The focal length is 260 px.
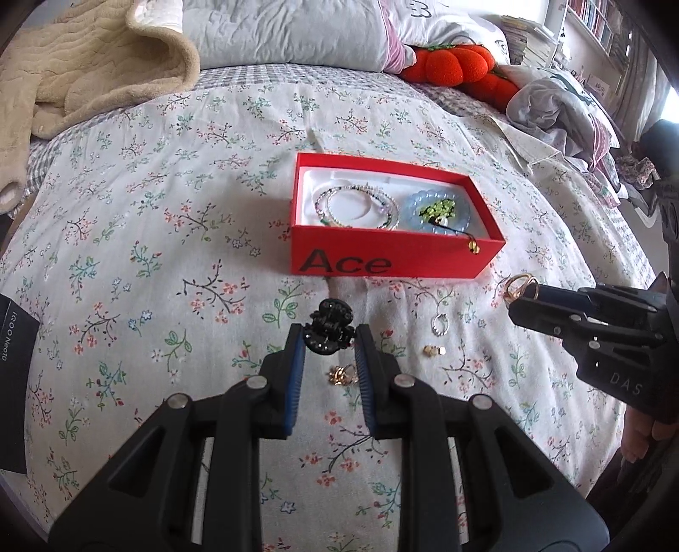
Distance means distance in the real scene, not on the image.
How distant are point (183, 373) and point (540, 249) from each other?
414 mm

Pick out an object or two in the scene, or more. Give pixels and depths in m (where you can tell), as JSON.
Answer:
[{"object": "silver ring", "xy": [439, 325]}, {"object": "black card", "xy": [14, 323]}, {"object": "beaded necklace", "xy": [358, 205]}, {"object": "orange plush pumpkin", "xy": [450, 64], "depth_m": 0.537}, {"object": "gold stud", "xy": [433, 351], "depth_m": 0.176}, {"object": "gold earring", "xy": [341, 375], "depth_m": 0.171}]

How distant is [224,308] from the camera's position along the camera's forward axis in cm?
18.2

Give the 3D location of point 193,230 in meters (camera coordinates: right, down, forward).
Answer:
(-0.126, -0.034, 0.219)

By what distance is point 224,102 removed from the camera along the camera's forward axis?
341 mm

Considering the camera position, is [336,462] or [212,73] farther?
[212,73]

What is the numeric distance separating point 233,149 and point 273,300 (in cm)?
25.3

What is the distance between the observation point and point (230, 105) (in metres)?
0.34

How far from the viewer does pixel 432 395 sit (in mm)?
68

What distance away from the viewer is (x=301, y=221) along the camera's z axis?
0.613 ft

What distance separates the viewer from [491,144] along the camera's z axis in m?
0.43

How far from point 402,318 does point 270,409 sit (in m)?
0.14

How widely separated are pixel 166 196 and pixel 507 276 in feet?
1.25

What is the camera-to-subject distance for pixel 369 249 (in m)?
0.18

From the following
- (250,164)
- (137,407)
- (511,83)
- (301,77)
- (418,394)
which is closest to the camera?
(418,394)

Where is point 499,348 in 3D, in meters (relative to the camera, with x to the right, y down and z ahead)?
(0.150, 0.071, 0.185)

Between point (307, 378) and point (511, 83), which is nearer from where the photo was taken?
point (307, 378)

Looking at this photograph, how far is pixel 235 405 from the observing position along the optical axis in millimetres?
65
